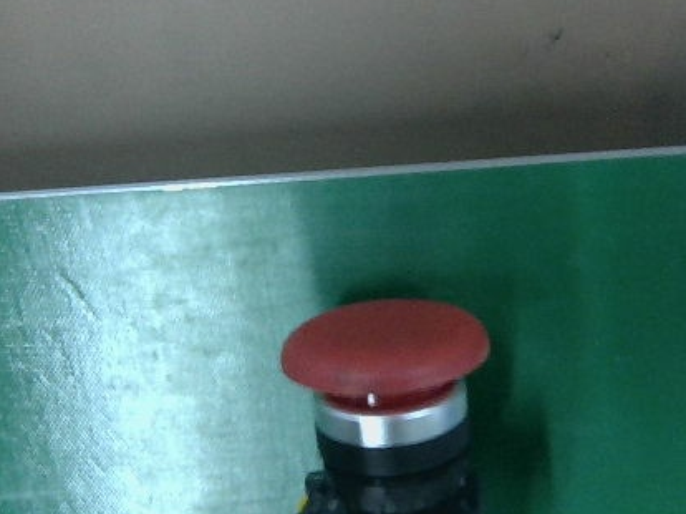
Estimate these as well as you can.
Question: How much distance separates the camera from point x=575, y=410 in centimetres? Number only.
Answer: 16.2

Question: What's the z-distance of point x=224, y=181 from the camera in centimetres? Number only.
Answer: 16.5

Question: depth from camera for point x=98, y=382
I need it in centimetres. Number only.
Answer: 18.0

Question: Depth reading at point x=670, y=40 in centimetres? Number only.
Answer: 21.0

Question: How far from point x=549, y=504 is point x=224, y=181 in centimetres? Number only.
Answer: 10.0

